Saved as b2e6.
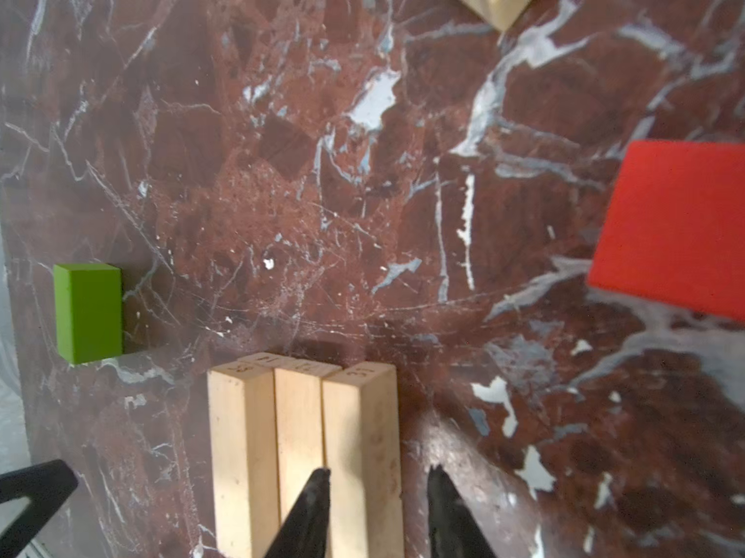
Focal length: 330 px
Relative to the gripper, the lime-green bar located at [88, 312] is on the left.
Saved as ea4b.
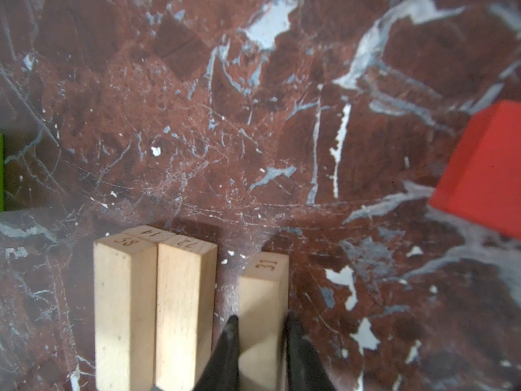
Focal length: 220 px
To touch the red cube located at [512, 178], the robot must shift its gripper seven centimetres right, seven centimetres up and one centimetre back.
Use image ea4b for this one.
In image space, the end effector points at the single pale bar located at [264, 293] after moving up.
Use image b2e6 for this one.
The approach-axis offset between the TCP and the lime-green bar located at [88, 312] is fourteen centimetres.
